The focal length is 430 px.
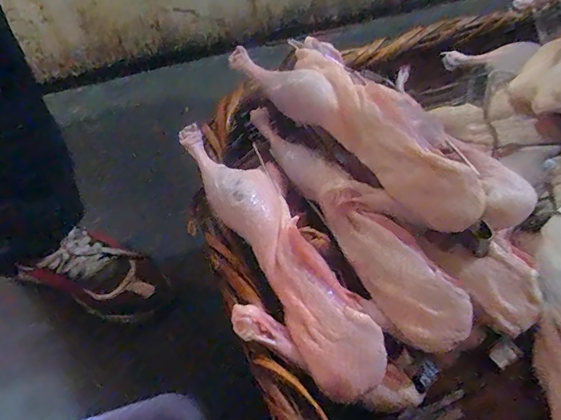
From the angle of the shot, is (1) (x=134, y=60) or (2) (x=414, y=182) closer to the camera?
(2) (x=414, y=182)

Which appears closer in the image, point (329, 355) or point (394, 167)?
point (329, 355)

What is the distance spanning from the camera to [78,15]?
2.646 ft

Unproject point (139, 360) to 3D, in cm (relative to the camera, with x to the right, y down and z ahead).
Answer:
(-19.8, 21.2, 60.2)

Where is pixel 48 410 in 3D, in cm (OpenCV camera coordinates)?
(-32.6, 28.1, 59.8)

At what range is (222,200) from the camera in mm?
323

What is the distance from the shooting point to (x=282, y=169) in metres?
0.375

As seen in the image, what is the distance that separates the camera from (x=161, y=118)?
3.301 feet

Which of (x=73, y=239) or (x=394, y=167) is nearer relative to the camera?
(x=394, y=167)

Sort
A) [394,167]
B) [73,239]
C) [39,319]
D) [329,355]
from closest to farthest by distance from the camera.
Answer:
[329,355], [394,167], [73,239], [39,319]

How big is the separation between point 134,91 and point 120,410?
2.494 feet

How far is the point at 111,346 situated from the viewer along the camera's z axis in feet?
2.008

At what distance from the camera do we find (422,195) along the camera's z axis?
0.304 metres

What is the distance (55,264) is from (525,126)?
0.616 m

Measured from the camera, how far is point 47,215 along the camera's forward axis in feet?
1.726

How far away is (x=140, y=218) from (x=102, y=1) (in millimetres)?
479

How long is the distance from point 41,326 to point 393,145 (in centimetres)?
58.2

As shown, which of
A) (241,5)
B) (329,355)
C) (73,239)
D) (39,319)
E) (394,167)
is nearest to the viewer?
(329,355)

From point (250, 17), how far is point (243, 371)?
0.728m

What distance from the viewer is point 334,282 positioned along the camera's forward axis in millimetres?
291

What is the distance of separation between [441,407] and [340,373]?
0.169 m

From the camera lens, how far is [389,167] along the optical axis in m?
0.315

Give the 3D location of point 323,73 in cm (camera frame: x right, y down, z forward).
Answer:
(3.6, -11.4, 35.4)
